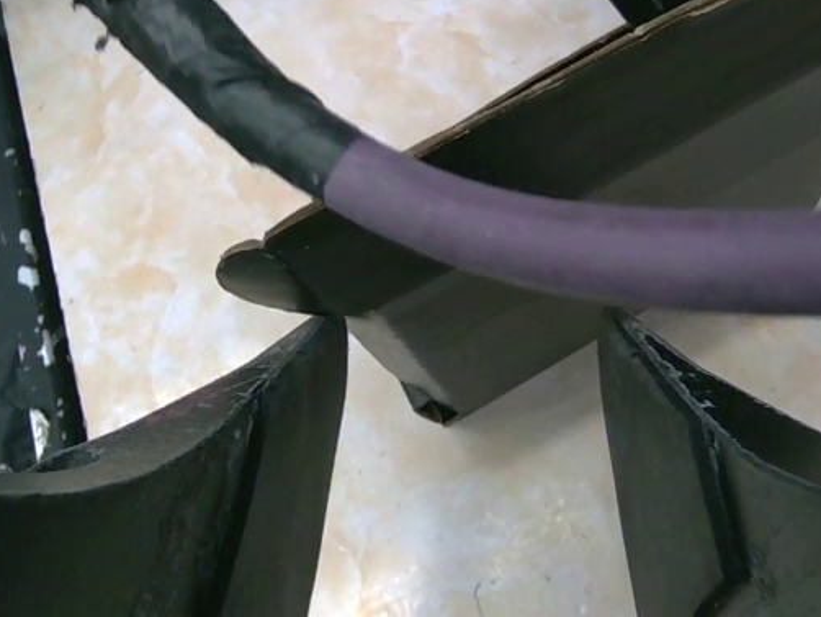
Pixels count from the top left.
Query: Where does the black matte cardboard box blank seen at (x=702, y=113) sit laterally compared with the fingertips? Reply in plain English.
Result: With respect to the gripper tips, the lateral displacement of the black matte cardboard box blank seen at (x=702, y=113) is 4.0 cm to the right.
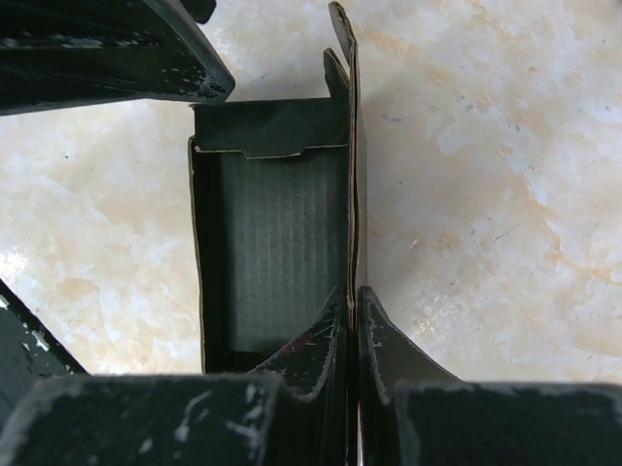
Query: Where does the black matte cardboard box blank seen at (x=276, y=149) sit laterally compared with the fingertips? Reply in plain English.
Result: With respect to the gripper tips, the lateral displacement of the black matte cardboard box blank seen at (x=276, y=149) is 4.0 cm to the left.
